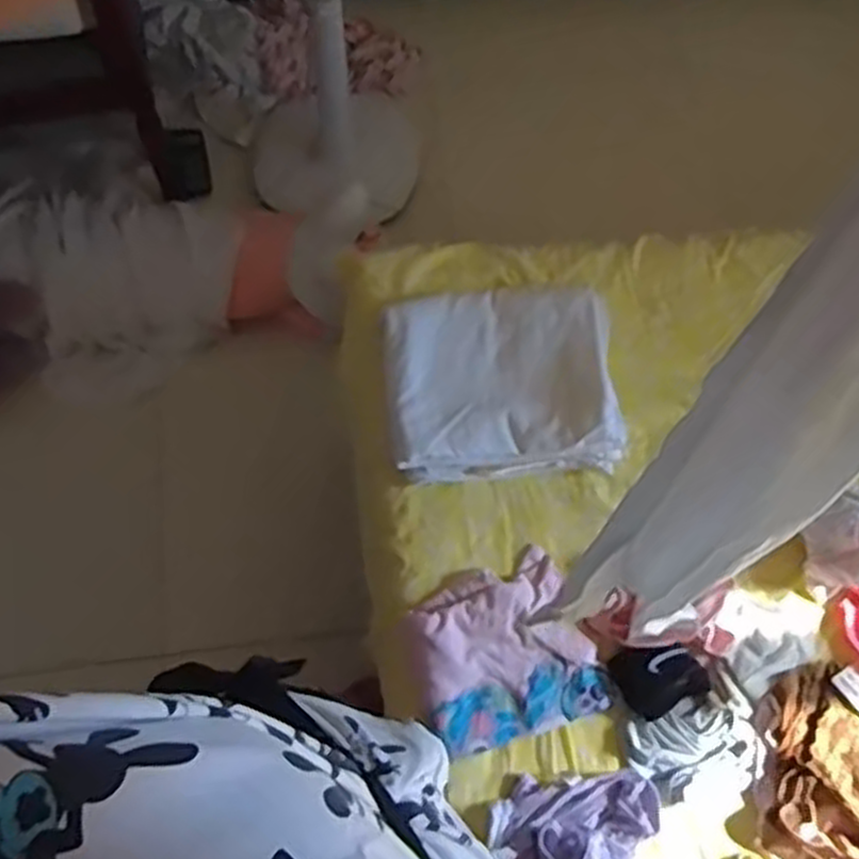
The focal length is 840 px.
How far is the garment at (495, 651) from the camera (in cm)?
91.1
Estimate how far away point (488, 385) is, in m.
0.991
